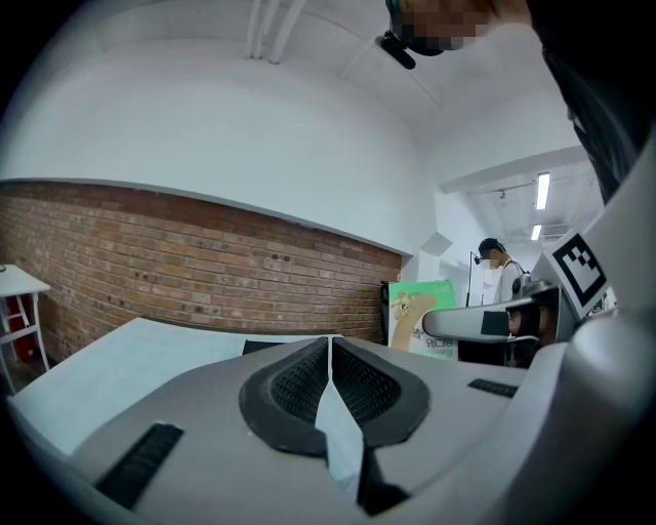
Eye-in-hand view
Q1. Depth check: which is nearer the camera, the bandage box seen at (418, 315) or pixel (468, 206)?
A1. The bandage box seen at (418, 315).

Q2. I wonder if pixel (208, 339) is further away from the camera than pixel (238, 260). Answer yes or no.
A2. No.

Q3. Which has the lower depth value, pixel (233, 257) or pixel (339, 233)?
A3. Pixel (233, 257).

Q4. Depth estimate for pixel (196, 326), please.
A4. Roughly 62.7 cm.

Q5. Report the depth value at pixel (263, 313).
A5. Roughly 82.3 cm.

